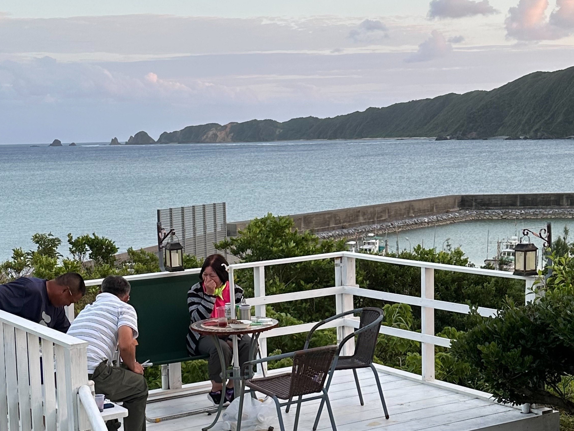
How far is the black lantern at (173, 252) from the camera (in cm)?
523.0
